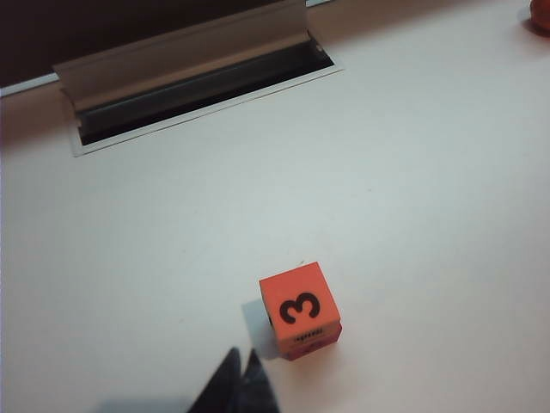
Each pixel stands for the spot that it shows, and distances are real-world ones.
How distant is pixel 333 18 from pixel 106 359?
0.587 metres

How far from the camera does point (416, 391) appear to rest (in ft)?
1.179

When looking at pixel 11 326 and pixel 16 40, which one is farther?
pixel 16 40

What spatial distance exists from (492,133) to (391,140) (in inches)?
5.24

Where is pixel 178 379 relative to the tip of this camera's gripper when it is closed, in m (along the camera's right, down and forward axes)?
(-0.089, 0.124, 0.275)

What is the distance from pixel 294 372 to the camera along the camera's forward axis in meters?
0.370

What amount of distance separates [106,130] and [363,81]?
0.367 metres

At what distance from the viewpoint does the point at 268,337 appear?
387 millimetres

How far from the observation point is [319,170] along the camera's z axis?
0.489 m

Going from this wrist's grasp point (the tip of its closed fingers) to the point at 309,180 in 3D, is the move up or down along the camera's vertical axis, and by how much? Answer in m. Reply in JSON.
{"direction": "up", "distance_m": 0.072}

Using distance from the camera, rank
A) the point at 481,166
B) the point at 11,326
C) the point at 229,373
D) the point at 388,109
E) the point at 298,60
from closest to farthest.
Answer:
the point at 229,373 → the point at 11,326 → the point at 481,166 → the point at 388,109 → the point at 298,60

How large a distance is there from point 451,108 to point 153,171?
40.7cm

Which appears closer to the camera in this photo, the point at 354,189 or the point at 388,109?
the point at 354,189

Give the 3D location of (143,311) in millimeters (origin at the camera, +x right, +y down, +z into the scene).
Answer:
(-143, 107, 404)

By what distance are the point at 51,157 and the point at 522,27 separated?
2.378 ft

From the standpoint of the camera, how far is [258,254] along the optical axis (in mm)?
433

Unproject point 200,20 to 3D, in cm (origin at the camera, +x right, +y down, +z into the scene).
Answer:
(-11.9, -27.3, 57.2)

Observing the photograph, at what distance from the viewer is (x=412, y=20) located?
2.090 feet

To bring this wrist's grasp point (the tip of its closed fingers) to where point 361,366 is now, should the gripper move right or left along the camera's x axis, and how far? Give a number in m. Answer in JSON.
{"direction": "right", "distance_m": 0.084}

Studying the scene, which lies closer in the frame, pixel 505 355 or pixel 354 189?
pixel 505 355

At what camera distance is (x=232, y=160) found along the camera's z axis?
0.500 meters

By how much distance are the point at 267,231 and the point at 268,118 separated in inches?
6.88

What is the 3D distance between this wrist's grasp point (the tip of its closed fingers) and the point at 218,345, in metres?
0.311

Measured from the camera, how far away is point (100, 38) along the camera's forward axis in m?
0.540

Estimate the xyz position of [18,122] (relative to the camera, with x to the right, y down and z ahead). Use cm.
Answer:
(-36.4, -11.7, 54.0)

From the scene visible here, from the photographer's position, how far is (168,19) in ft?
1.820

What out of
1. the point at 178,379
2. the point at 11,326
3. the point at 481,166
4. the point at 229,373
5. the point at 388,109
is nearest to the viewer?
the point at 229,373
